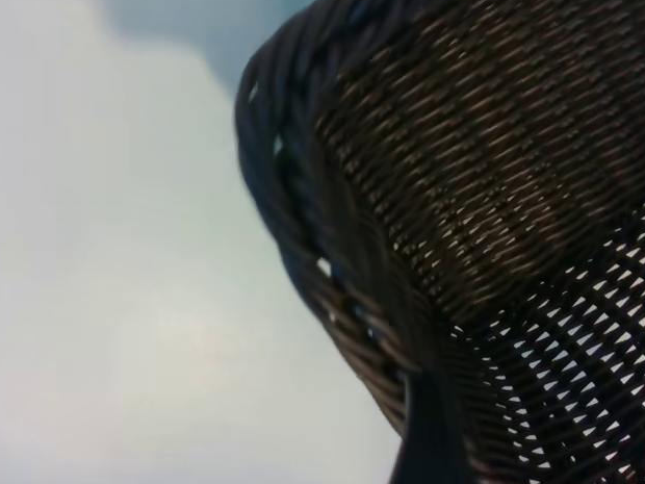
[request] Which has the lower depth value, the spot at pixel (381, 434) or the spot at pixel (85, 374)?
[reply] the spot at pixel (85, 374)
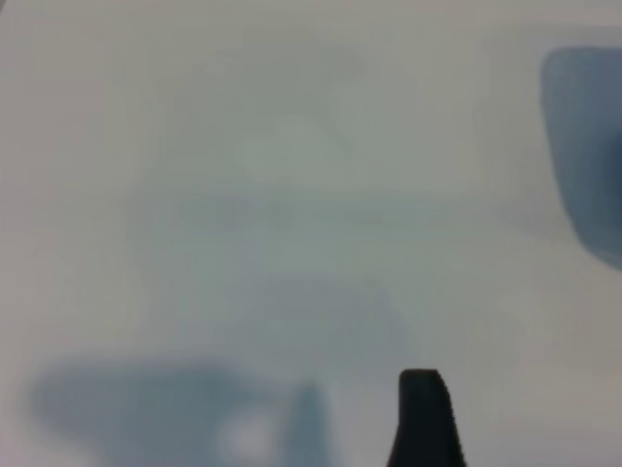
[request] Which has the lower depth value, the spot at pixel (246, 337) or the spot at pixel (80, 190)?
[reply] the spot at pixel (246, 337)
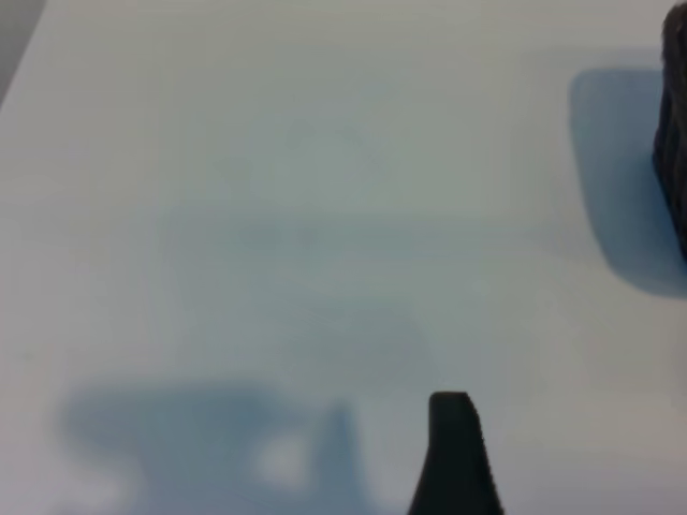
[request] Which has the lower depth value, the spot at pixel (228, 369) or the spot at pixel (490, 167)?
[reply] the spot at pixel (228, 369)
